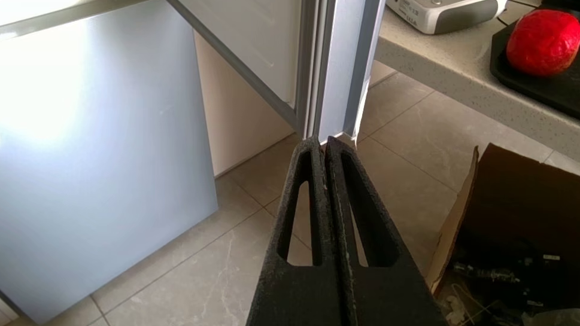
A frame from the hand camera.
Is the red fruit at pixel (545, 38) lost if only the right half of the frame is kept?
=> no
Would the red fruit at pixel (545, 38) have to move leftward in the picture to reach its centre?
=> yes
